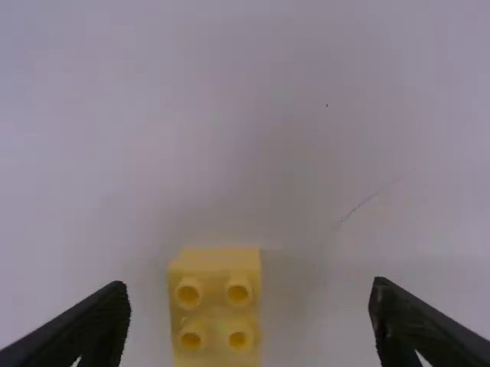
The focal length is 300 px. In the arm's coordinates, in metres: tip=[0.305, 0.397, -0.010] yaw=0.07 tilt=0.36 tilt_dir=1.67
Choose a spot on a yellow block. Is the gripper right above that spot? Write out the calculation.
Yellow block: pixel (216, 302)
Where the gripper would land: (248, 296)
Offset right in the image ≈ -0.010 m
Offset up in the image ≈ 0.001 m
Image right, in the arm's axes = (cos(yaw), sin(yaw)) = (cos(0.07), sin(0.07)) = (0.998, 0.070)
Image up, in the arm's axes = (-sin(yaw), cos(yaw)) = (-0.070, 0.998)
Move = offset right × image right + offset up × image up = -0.010 × (0.998, 0.070) + 0.001 × (-0.070, 0.998) = (-0.010, 0.000) m
Target = tip + move = (0.305, 0.397) + (-0.010, 0.000) = (0.295, 0.397) m
Distance to move = √((-0.010)² + 0.000²) = 0.010 m
Lined up (within 0.02 m)? 0.010 < 0.02, so yes
